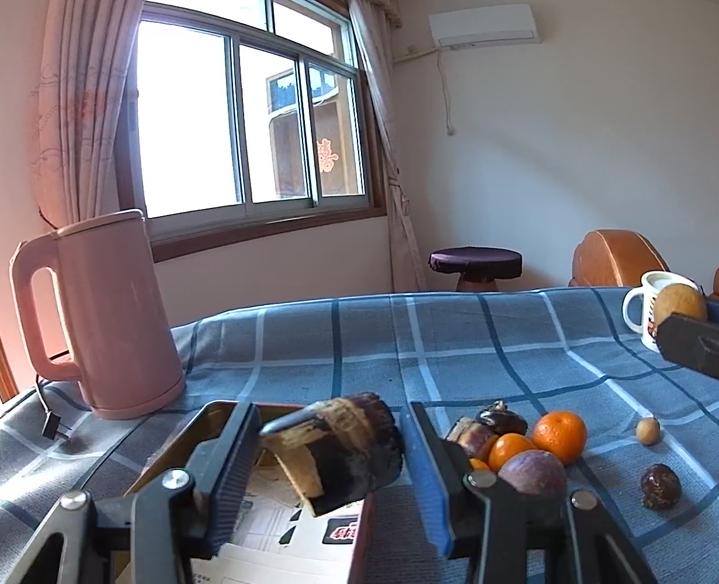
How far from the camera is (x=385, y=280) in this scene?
2543mm

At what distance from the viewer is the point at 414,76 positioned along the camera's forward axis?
7.861ft

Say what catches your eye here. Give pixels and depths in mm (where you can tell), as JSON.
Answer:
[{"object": "small longan", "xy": [648, 430]}, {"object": "dark wrinkled fruit", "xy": [661, 485]}, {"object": "pink electric kettle", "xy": [100, 312], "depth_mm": 310}, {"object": "passion fruit", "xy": [532, 473], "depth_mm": 176}]

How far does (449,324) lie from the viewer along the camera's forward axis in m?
0.467

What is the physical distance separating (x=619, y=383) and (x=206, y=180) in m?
1.499

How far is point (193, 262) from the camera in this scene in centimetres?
120.1

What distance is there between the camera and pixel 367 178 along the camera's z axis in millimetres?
2367

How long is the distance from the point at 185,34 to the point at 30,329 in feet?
4.907

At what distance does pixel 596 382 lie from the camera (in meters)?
0.334

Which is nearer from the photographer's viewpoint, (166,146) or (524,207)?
(166,146)

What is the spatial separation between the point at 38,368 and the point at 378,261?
2240mm

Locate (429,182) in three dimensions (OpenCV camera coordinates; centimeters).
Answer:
(53.5, -83.4, 260.1)

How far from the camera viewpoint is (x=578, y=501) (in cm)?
6.2

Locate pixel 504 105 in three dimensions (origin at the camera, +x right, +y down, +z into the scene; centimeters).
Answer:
(105.6, -134.2, 216.8)

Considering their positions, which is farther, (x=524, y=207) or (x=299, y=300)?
(x=524, y=207)

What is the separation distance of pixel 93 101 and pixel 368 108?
1.917 m

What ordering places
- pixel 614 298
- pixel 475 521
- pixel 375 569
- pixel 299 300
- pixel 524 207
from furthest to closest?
pixel 524 207, pixel 299 300, pixel 614 298, pixel 375 569, pixel 475 521

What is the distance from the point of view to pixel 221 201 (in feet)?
4.685
